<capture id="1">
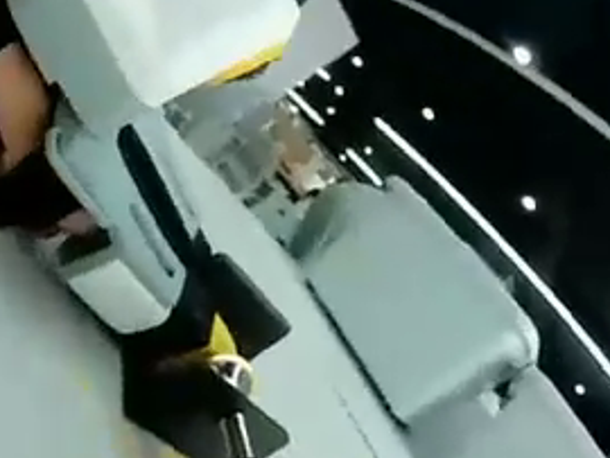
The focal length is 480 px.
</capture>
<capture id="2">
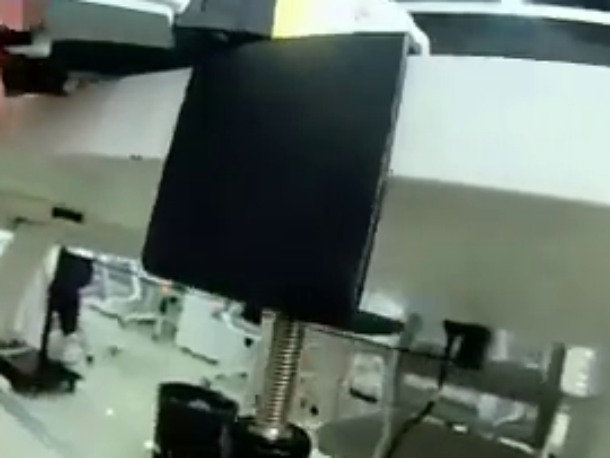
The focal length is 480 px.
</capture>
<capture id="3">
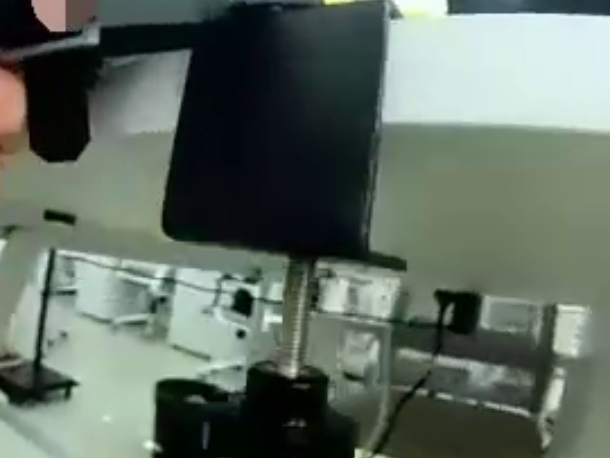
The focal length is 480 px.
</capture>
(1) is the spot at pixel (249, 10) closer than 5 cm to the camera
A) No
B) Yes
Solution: A
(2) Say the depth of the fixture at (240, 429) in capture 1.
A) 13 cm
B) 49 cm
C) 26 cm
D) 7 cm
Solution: A
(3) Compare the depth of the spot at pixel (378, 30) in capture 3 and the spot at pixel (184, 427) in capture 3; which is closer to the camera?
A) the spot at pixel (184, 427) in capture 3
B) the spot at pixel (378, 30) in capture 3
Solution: B
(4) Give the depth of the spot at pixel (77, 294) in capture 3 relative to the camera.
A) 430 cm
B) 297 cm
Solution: B
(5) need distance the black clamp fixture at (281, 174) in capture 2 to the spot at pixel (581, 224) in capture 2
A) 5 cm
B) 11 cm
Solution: A
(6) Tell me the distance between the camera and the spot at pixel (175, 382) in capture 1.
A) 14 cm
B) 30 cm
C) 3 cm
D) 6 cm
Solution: A
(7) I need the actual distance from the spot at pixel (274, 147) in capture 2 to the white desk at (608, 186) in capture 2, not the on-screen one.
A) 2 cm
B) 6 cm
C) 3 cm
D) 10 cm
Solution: B
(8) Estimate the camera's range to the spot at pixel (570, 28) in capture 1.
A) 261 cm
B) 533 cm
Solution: A
